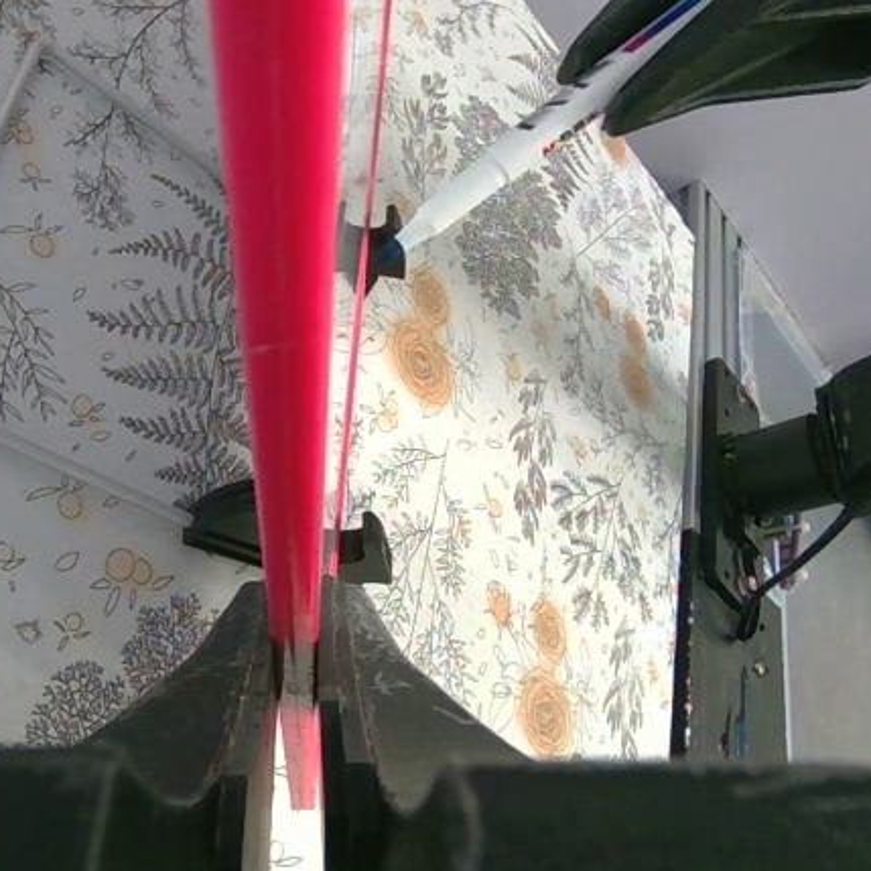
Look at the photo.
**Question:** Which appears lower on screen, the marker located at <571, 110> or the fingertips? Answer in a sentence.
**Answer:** In the 2D image, the fingertips appear lower than the marker located at <571, 110>.

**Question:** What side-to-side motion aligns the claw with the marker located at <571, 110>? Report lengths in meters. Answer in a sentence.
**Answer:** My estimate is 0.060 meters to the right.

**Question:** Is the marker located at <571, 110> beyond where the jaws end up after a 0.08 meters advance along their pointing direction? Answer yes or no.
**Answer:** Yes

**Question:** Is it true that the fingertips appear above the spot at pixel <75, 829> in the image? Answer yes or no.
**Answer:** Yes.

